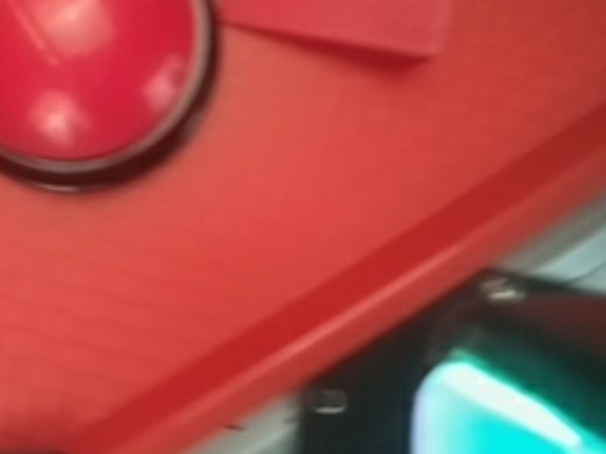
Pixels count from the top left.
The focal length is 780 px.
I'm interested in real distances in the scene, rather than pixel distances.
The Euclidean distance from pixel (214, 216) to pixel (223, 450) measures 0.069 meters.
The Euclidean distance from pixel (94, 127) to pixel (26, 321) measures 0.068 meters.
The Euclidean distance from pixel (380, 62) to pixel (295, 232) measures 0.059 meters.
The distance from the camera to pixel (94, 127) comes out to 0.198 meters.
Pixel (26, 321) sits 0.226 meters from the camera.
